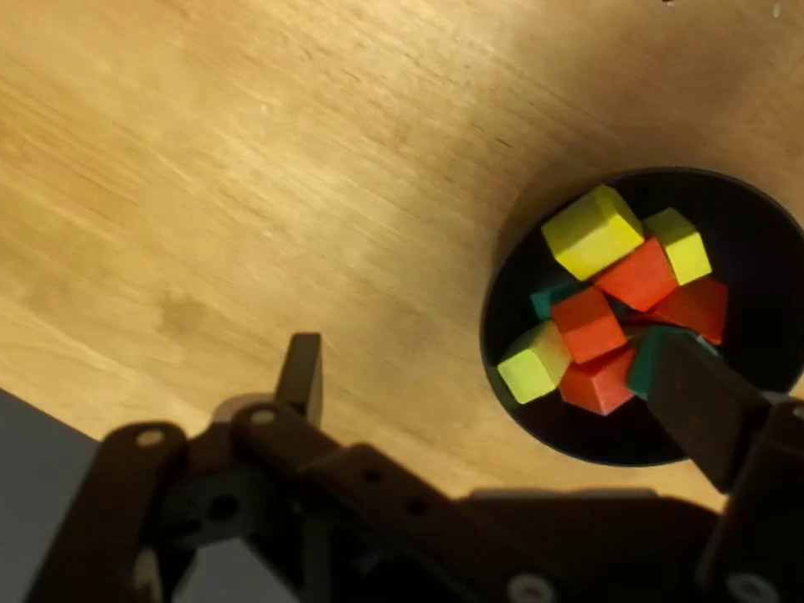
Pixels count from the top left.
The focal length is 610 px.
1. Would a gripper entering from the right border of the photo reach the red block at (583,316) sooner than one entering from the left border?
yes
2. If the camera pans left, will the yellow block at (594,233) drift toward the middle of the frame?
no
3. To centre the yellow-green block at (672,229) in the shot, which way should the camera pan, right or left?
right
